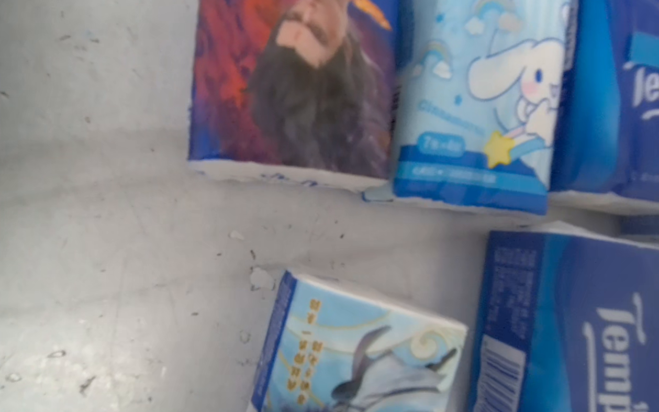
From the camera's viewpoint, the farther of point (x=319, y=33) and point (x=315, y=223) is point (x=315, y=223).
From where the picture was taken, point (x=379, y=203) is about 12.5 cm away.
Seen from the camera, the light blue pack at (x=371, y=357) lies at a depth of 9.0 cm.
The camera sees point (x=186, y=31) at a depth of 11.0 cm.
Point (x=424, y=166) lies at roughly 9.7 cm from the camera.
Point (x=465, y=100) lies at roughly 10.0 cm from the camera.
